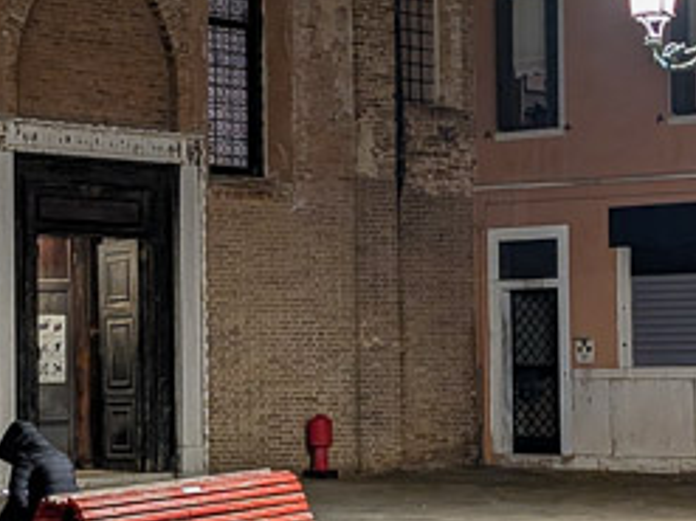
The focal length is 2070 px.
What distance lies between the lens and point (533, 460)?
2594 centimetres

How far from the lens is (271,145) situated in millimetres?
23928

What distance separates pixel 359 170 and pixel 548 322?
10.7 feet

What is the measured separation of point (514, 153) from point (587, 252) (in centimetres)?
161

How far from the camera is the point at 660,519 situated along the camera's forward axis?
18629 millimetres

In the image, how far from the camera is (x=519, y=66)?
26236 millimetres

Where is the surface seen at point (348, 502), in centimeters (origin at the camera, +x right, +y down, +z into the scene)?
(0, 240, 2059)

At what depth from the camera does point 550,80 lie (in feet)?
85.3

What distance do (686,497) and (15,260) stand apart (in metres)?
7.26

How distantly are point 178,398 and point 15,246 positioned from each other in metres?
2.83

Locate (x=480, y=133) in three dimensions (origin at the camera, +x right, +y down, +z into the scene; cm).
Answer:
(167, -160, 2633)

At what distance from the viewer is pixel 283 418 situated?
943 inches

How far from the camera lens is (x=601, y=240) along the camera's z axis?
25391mm

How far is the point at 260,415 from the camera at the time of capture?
77.7 ft

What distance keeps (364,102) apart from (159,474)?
5.21 metres

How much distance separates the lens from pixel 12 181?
21.1 meters

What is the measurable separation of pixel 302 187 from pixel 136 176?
2358 millimetres

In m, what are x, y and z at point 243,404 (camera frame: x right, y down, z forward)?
(-1.18, 1.63, 23.49)
